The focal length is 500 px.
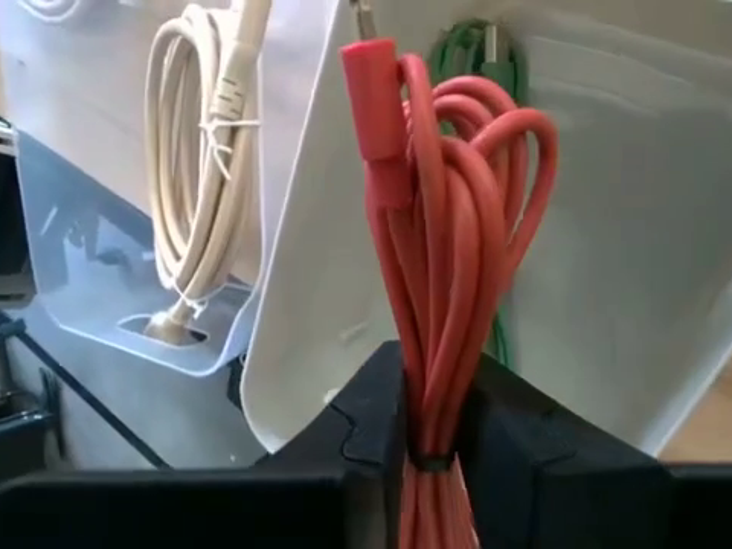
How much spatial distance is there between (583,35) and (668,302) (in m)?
0.11

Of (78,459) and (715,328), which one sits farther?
(78,459)

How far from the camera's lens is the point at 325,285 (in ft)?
0.71

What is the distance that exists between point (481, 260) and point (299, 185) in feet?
0.35

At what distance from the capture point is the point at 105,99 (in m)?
0.34

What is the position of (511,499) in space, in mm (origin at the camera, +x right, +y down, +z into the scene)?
(20, 31, 67)

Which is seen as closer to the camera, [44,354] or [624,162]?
[624,162]

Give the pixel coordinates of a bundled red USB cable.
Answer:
(446, 229)

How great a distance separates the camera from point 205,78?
7.28 inches

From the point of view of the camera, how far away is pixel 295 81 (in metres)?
0.26

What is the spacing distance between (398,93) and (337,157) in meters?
0.10

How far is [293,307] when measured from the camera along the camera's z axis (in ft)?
0.68

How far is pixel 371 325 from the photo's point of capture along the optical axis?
25.1 cm

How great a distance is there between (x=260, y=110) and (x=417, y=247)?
0.436 feet

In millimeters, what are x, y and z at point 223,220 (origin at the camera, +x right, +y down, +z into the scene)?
(-56, -21, 195)

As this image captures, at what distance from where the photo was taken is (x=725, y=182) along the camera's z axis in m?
0.17

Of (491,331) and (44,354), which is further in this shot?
(44,354)

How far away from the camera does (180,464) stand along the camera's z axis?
1989 millimetres
